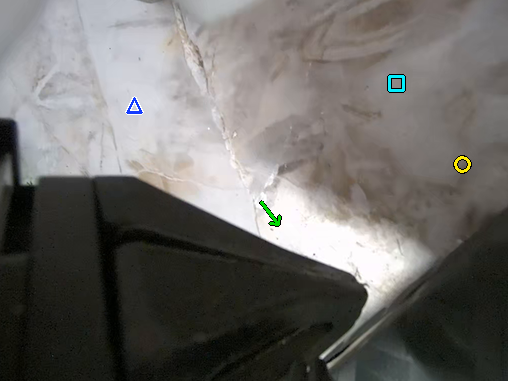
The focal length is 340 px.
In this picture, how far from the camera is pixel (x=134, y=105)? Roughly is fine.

23 centimetres

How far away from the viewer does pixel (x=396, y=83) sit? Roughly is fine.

13 centimetres

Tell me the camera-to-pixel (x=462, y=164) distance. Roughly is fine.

12 centimetres

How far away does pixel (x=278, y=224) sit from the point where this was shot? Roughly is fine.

17 centimetres

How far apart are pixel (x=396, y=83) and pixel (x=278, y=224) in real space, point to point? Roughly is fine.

8 centimetres

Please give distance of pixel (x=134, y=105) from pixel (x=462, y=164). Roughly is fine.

19 centimetres

